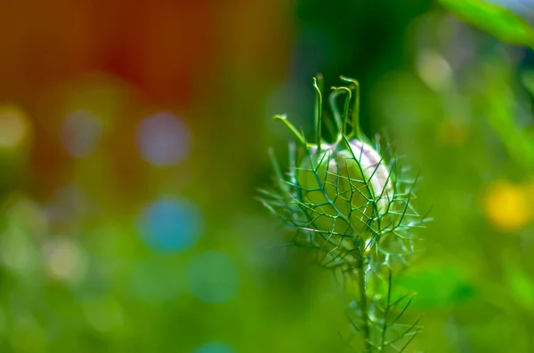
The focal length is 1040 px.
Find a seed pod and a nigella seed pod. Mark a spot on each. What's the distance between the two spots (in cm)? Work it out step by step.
Seed pod: at (344, 188), depth ≈ 25.4 cm
Nigella seed pod: at (352, 216), depth ≈ 25.3 cm
Offset in the image plane ≈ 0.7 cm
Depth offset = 25.4 - 25.3 = 0.1 cm
Distance = √(offset in the image plane² + depth offset²) = √(0.7² + 0.1²) = 0.7 cm
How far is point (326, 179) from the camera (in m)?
0.251
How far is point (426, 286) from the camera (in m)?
0.299
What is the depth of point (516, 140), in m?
0.337
